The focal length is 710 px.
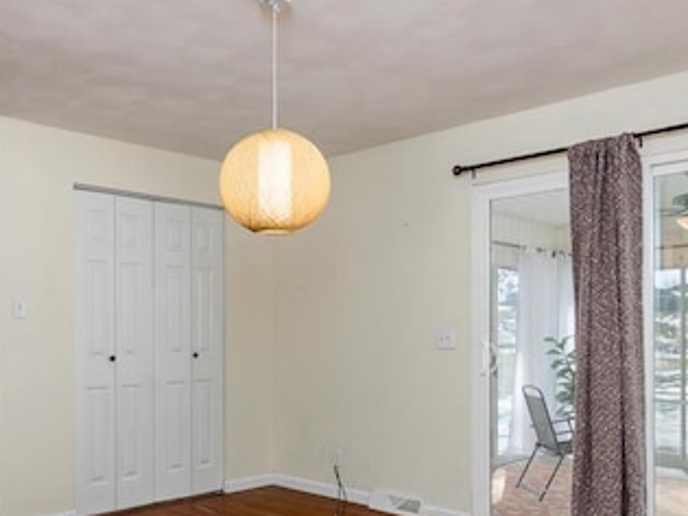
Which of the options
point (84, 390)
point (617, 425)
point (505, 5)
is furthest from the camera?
point (84, 390)

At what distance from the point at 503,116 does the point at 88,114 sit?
252cm

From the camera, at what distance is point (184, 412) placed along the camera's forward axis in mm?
5151

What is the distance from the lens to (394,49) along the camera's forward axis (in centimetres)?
345

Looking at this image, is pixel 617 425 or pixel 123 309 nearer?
pixel 617 425

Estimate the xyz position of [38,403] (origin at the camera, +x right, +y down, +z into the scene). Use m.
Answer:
(-1.93, 0.91, 4.22)

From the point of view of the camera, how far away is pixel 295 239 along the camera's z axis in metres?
5.71

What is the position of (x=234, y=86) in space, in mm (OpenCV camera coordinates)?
(-591, -897, 3827)

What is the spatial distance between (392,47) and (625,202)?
1.52m

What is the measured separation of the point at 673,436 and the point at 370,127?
2504mm

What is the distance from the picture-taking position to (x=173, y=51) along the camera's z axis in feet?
11.0

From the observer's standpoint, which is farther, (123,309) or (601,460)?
(123,309)

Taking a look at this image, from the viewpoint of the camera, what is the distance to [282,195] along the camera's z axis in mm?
2603

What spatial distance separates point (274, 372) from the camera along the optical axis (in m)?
5.79

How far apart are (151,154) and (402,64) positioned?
2149 millimetres

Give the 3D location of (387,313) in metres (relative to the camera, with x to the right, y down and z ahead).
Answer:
(0.29, 0.40, 5.08)

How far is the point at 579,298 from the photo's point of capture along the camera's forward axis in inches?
161

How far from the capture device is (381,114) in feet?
14.7

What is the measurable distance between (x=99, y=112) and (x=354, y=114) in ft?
5.01

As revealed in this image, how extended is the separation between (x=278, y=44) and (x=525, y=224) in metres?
2.06

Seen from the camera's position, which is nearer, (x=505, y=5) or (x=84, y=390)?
(x=505, y=5)

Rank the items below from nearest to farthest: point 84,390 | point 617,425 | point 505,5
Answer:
point 505,5 < point 617,425 < point 84,390

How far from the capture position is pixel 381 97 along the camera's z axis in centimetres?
413
